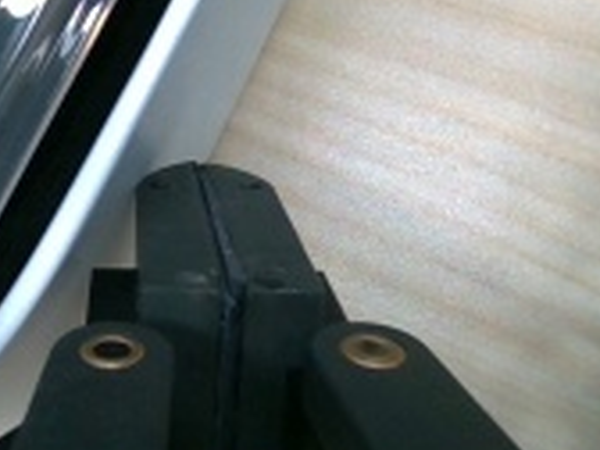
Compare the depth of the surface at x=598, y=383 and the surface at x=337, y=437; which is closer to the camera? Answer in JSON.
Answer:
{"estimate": "surface at x=337, y=437"}
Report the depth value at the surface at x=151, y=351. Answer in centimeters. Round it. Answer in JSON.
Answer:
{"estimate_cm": 7}
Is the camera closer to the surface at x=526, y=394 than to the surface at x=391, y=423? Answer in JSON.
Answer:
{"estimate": false}
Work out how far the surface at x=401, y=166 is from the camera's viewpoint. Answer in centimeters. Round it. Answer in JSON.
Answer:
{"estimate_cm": 16}
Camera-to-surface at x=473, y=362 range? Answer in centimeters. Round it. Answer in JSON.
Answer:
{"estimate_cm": 15}
